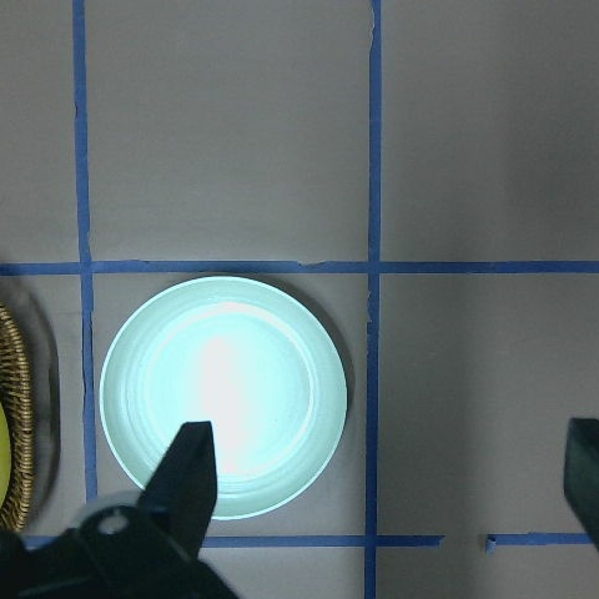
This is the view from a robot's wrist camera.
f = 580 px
[request] Tell me the distance from the viewpoint to the plate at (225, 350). Answer in centimetres. A rough figure will do.
[reply] 48
[request] How far apart sideways are the gripper tips and the plate, and in what direction (centimetres)? A rough figure will do. Use signs: + is right.
[reply] -12
